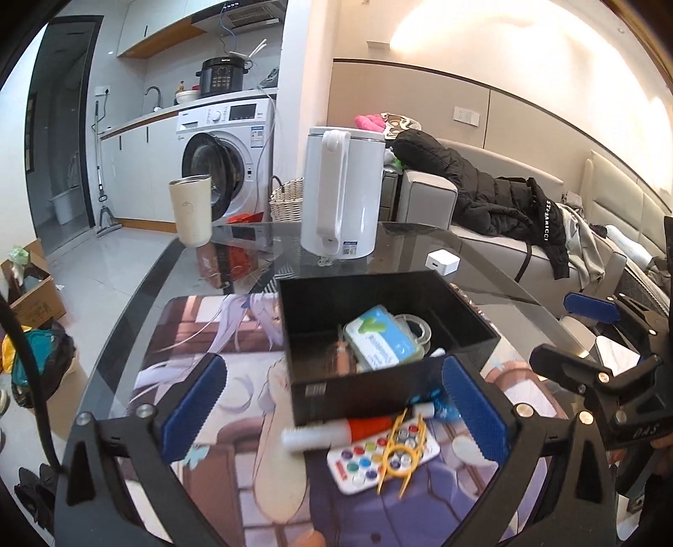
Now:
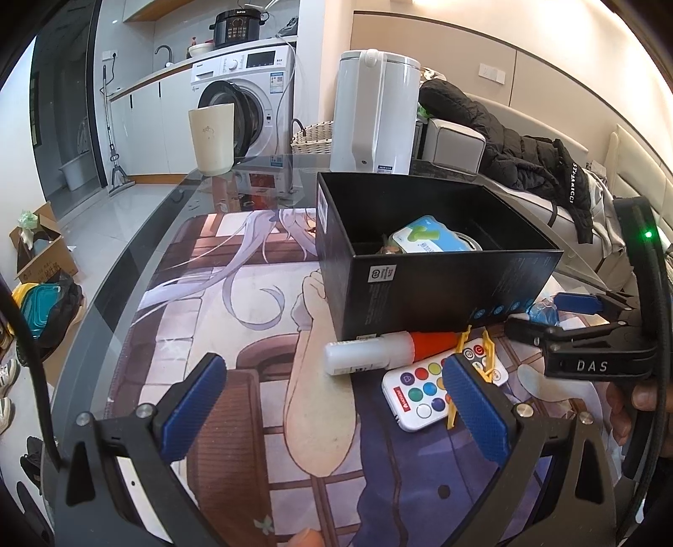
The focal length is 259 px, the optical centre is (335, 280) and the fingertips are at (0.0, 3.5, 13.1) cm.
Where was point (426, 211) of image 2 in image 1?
[377, 302]
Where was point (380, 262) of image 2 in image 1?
[313, 383]
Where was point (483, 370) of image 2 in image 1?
[414, 447]
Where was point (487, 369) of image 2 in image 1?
[417, 445]
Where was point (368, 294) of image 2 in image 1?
[308, 400]
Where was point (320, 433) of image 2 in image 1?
[280, 492]
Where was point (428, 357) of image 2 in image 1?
[366, 436]
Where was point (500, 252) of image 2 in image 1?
[426, 357]
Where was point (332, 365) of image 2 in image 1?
[287, 446]
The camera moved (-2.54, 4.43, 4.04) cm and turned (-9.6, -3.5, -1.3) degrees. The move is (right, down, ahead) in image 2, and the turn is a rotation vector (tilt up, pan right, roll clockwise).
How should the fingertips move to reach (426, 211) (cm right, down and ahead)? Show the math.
In image 1: (377, 302)
Lens distortion: too large to triangulate
Estimated depth ≈ 23.3 cm
Right of the camera ≈ 8.8 cm
Down from the camera ≈ -6.6 cm
From the fingertips = (right, down, depth) - fingertips = (8.8, -6.6, 23.3) - (0.0, 3.5, 13.1) = (8.8, -10.1, 10.2) cm
If I closed now, would that point be between the fingertips? no
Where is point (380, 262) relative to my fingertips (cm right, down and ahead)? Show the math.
In image 1: (313, 383)
Lens distortion: too large to triangulate
Estimated depth ≈ 11.3 cm
Right of the camera = (x - centre x) * depth / focal length = (380 - 335) * 11.3 / 259 = 2.0 cm
Down from the camera = (y - centre y) * depth / focal length = (262 - 280) * 11.3 / 259 = -0.8 cm
From the fingertips = (right, down, depth) - fingertips = (2.0, -0.8, 11.3) - (0.0, 3.5, 13.1) = (2.0, -4.3, -1.8) cm
If I closed now, would that point be between the fingertips? no
